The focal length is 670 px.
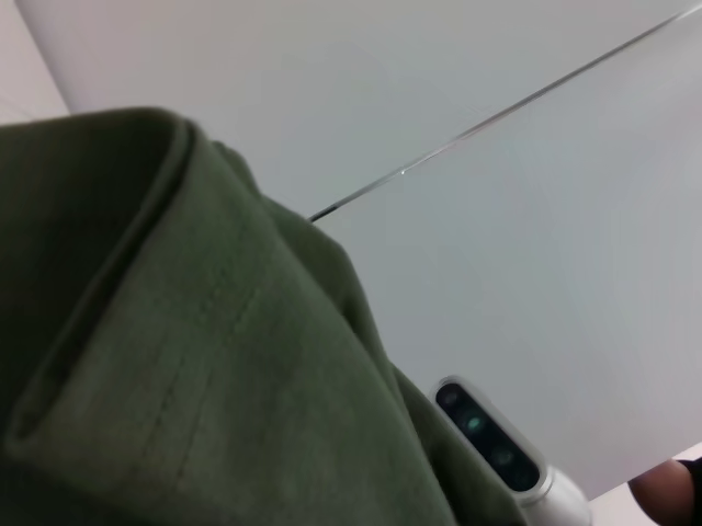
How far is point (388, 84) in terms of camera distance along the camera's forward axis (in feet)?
2.186

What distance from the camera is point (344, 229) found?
0.666 meters

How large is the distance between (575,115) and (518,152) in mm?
64

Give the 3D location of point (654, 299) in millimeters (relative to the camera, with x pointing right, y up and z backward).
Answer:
(294, -31, -639)

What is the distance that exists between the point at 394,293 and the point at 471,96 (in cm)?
20.7

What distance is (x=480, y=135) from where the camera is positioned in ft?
2.154

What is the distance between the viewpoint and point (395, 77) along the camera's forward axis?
66.6 cm

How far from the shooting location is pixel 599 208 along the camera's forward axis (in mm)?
644

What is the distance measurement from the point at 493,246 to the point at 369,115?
0.178 metres

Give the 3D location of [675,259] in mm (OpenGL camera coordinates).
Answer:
(314, 8, -639)

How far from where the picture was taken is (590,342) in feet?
2.109

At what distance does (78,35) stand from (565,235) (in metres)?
0.534

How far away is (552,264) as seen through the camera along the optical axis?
647 millimetres

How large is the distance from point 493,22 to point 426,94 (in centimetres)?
9.5

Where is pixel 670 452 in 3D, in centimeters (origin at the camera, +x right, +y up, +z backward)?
(30.9, -17.5, -63.8)

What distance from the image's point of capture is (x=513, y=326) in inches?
25.54

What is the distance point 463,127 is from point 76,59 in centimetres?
40.4

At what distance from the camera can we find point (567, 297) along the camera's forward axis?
645 millimetres
